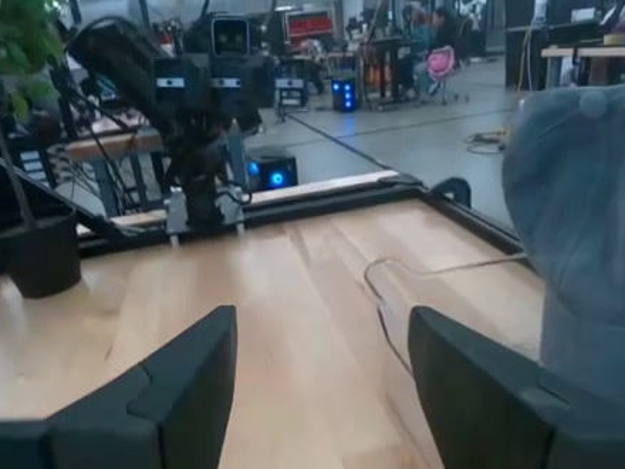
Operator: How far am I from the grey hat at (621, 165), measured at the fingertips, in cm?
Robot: ~24.0cm
